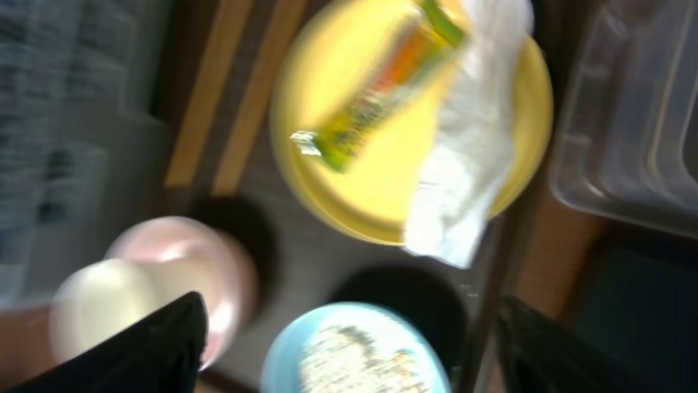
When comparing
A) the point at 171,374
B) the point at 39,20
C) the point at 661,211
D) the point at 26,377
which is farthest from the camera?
the point at 26,377

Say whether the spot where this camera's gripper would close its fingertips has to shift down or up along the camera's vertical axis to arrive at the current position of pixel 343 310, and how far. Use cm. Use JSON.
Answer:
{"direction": "down", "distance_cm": 4.5}

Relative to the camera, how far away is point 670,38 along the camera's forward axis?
19.6 cm

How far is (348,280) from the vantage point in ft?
0.89

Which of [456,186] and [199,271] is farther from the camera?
[199,271]

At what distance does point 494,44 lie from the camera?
0.23 metres

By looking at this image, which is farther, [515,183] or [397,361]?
[397,361]

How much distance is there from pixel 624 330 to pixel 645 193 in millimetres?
85

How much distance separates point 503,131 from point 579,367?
177 mm

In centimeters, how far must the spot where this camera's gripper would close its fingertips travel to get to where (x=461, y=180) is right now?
14.9

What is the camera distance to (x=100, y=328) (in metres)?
0.22

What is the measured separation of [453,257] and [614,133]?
0.422 feet

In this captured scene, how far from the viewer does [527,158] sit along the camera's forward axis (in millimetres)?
224

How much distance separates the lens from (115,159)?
297 millimetres

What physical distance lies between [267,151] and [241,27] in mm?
112

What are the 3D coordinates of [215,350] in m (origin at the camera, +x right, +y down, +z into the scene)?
(-0.093, 0.112, 0.252)

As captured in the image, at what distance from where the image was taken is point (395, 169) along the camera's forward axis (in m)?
0.26

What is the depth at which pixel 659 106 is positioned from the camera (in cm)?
20.3

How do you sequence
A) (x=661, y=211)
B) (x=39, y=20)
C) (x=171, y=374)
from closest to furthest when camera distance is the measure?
(x=171, y=374) < (x=661, y=211) < (x=39, y=20)

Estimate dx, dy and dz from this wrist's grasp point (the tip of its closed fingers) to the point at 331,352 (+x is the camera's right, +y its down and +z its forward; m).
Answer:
(-0.011, 0.081, 0.166)

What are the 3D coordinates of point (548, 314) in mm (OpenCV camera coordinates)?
(132, 79, 230)

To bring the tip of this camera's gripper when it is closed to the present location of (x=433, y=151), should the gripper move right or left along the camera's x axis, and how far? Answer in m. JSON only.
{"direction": "right", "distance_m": 0.056}

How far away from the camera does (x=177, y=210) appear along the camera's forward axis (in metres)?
0.32

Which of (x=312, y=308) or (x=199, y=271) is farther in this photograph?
(x=312, y=308)

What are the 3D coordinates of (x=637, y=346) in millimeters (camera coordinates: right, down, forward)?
(178, 93, 215)

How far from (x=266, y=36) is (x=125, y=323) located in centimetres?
23.8

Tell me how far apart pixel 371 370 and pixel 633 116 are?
0.24 m
